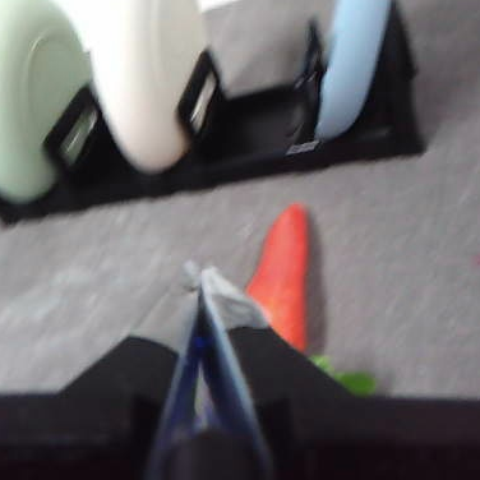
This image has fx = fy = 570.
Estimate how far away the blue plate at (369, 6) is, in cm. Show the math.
Physical size ≈ 3.1 cm
Endpoints: (335, 1), (389, 9)
Size in the image = √((389 - 335)² + (9 - 1)²) = 55 px
Depth = focal length × physical size / size in the image = 570 × 3.1 / 55 = 32.1 cm
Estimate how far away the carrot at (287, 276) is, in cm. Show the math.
Physical size ≈ 3.3 cm
Endpoints: (253, 276), (307, 277)
Size in the image = √((307 - 253)² + (277 - 276)²) = 54 px
Depth = focal length × physical size / size in the image = 570 × 3.3 / 54 = 34.8 cm
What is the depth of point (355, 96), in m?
0.38
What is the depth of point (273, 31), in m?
0.67
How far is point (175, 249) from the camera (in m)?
0.44
